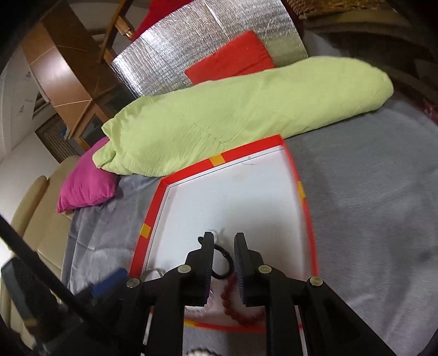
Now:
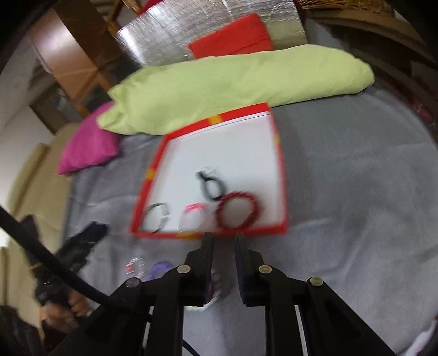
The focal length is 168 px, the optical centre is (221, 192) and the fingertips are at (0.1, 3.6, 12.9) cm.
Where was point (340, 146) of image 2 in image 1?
[376, 185]
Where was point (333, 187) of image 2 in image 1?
[372, 247]
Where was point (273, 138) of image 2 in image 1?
[292, 182]
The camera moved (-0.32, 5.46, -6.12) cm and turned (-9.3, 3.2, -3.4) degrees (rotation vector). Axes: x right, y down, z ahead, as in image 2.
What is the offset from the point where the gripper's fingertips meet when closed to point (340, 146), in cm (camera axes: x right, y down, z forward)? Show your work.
Match in image 1: (376, 185)
Lens distortion: too large to triangulate
Depth by eye ~ 22.1 cm
Right of the camera ~ 19.7 cm
Down from the camera ~ -7.8 cm
From the fingertips = (right, down, depth) - fingertips = (19.7, -7.8, 22.1) - (0.1, 3.6, 12.9) = (19.6, -11.4, 9.2) cm
Would closing now pinch that exact spot? no
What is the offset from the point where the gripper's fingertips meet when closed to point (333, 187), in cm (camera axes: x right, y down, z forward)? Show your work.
Match in image 1: (372, 247)
Lens distortion: too large to triangulate
Depth by eye ~ 19.5 cm
Right of the camera ~ 15.4 cm
Down from the camera ~ -0.8 cm
From the fingertips = (right, down, depth) - fingertips = (15.4, -0.8, 19.5) - (0.1, 3.6, 12.9) = (15.3, -4.4, 6.6) cm
Would closing now pinch that exact spot? no
